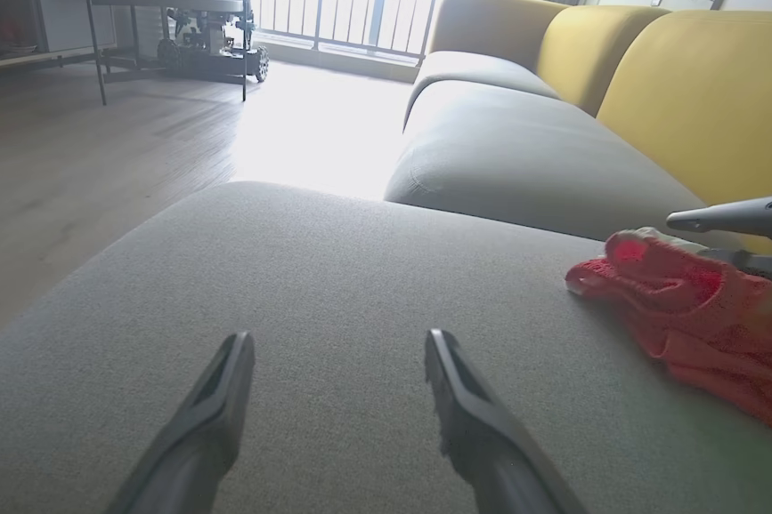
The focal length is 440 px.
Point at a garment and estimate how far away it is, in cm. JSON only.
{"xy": [727, 341], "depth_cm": 28.4}
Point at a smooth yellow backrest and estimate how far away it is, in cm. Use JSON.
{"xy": [727, 93], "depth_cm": 77.2}
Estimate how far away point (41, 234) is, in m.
1.002
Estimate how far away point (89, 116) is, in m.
1.701
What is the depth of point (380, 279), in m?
0.367
